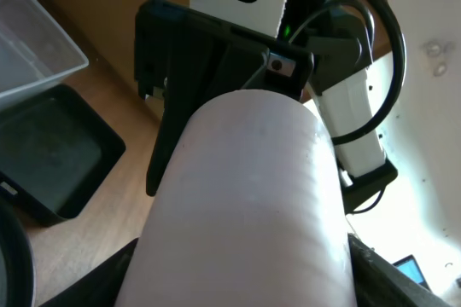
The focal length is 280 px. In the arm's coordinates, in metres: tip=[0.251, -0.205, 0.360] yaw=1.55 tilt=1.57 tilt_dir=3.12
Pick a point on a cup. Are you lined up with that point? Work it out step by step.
Cup: at (253, 196)
Spot straight below the gripper: (242, 252)
Error right in the image: about -0.022 m (measured in the arm's xy plane; from this camera angle, the point appears right of the landing spot)
Error up in the image: about -0.009 m (measured in the arm's xy plane; from this camera angle, the point appears above the landing spot)
Image right, in the arm's axes = (cos(yaw), sin(yaw)) = (cos(1.55), sin(1.55)) = (0.021, 1.000)
Image up, in the arm's axes = (-sin(yaw), cos(yaw)) = (-1.000, 0.021)
Move = error right * image right + error up * image up = -0.022 * (0.021, 1.000) + (-0.009) * (-1.000, 0.021) = (0.009, -0.022) m
New position = tip + move = (0.251, -0.205) + (0.009, -0.022) = (0.260, -0.227) m
Distance to move = sqrt(0.009^2 + (-0.022)^2) = 0.024 m
Lined up (within 0.02 m)? 0.024 >= 0.02, so no
